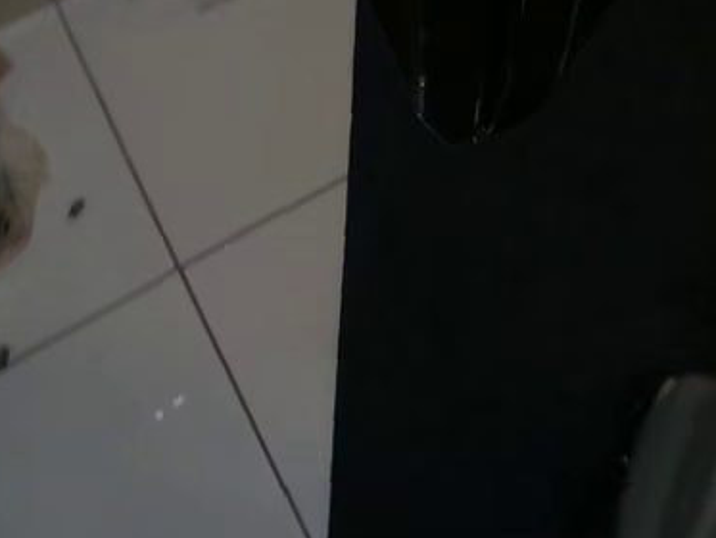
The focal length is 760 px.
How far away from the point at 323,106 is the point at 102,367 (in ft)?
1.00

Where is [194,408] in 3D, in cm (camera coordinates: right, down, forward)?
(-13.2, 11.3, 63.5)

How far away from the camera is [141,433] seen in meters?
0.64

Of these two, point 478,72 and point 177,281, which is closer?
point 478,72

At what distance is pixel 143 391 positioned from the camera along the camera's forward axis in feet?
2.12

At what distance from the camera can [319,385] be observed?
0.62 metres

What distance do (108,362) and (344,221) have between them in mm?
233

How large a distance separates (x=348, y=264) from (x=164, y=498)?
238 millimetres

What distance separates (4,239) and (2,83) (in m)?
0.18

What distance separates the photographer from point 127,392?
648 mm

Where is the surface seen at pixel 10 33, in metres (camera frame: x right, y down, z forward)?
(-0.367, -0.249, 0.806)

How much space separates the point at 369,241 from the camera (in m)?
0.66

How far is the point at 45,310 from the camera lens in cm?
68.1

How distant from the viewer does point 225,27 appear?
0.76m

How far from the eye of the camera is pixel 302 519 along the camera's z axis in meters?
0.59

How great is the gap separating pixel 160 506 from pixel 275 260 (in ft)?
0.71

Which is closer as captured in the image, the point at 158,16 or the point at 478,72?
the point at 478,72

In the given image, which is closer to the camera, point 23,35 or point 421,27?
point 421,27

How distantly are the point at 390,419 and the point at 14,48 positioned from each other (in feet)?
1.82

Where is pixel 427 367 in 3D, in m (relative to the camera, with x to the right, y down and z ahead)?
(0.056, 0.079, 0.608)

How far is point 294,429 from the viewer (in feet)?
2.02
